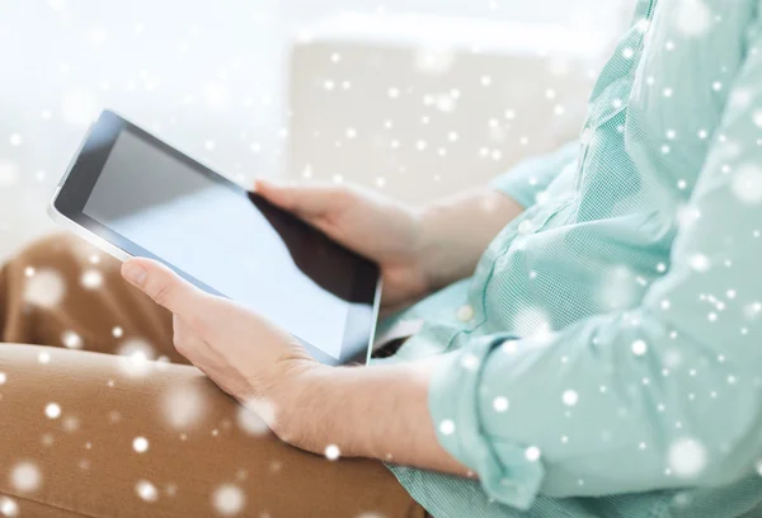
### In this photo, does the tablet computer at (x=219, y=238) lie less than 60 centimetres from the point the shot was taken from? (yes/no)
no

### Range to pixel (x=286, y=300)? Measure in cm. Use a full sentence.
The distance between the camera and pixel (x=286, y=300) comes out to 81.4 centimetres.

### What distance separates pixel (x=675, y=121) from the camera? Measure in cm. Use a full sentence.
In this image, the depth of pixel (x=675, y=121) is roughly 67.7 centimetres.

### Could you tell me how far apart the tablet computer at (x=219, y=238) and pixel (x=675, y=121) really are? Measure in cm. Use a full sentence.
The actual distance between the tablet computer at (x=219, y=238) and pixel (x=675, y=121) is close to 31.2 centimetres.

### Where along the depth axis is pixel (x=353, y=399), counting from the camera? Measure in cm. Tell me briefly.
Pixel (x=353, y=399) lies at roughly 69.4 centimetres from the camera.

